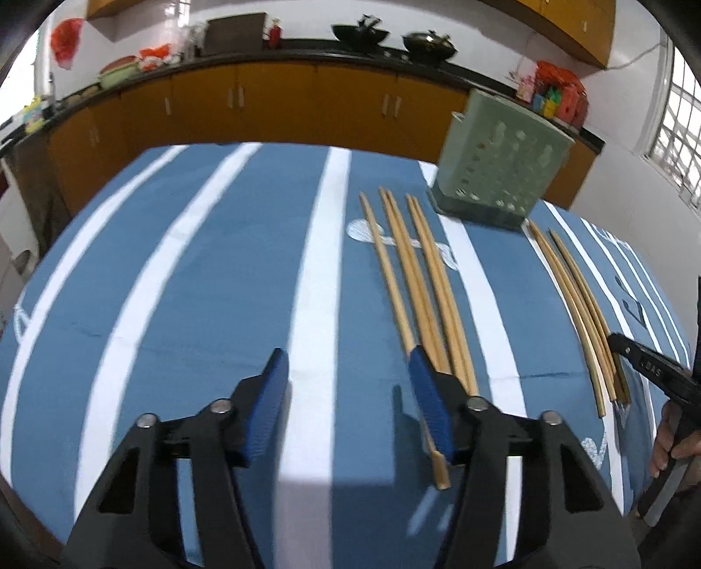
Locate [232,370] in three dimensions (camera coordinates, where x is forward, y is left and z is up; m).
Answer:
(0.141, 0.068, -0.050)

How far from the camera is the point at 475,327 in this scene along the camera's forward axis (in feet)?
0.61

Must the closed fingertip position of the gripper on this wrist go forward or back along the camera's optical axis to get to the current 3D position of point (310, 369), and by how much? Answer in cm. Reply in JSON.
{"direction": "forward", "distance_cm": 1.9}

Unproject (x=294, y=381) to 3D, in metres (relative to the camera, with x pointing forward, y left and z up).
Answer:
(0.144, 0.031, -0.055)

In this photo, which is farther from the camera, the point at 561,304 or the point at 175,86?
the point at 175,86

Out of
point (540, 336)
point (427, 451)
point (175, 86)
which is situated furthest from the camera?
point (175, 86)

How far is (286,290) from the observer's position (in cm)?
18.5

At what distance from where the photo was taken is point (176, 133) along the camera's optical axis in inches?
42.68

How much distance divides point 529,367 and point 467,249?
0.13 meters

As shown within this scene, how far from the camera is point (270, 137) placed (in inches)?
47.65

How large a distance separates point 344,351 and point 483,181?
22.7 centimetres

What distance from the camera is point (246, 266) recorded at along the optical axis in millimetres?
193

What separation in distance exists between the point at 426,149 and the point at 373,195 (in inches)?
49.61

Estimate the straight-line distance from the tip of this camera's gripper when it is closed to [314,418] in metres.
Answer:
0.04

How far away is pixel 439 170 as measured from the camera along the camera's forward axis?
0.28 metres

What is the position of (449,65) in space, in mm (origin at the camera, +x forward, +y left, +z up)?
(1294, -677, 1483)

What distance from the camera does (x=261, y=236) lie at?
0.22 metres

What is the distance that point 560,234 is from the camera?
12.92 inches

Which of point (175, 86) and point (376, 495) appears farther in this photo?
point (175, 86)

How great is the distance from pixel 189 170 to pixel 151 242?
14.3 centimetres

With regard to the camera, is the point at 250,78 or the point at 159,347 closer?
the point at 159,347

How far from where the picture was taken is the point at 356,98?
1082 millimetres

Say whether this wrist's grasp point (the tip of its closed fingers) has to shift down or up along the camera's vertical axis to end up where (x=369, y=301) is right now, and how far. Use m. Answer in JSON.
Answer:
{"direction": "up", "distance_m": 0.023}

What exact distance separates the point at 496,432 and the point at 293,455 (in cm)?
10.1

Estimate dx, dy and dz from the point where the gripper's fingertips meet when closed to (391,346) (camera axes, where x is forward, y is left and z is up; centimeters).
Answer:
(3.7, -2.7, -0.5)

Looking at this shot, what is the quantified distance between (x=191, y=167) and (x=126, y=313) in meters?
0.23

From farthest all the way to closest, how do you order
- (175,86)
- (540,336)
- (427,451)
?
(175,86)
(540,336)
(427,451)
